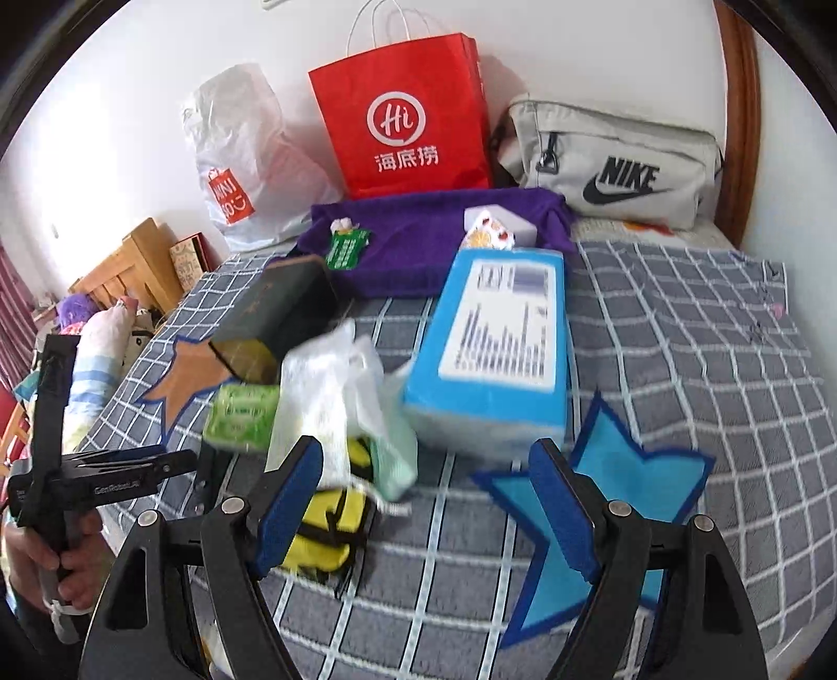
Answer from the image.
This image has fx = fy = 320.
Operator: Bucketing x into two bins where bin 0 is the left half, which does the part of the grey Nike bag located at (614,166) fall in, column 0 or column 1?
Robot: column 1
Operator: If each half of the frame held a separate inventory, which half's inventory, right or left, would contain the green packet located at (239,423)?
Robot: left
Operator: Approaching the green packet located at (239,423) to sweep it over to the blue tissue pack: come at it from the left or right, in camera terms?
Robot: left
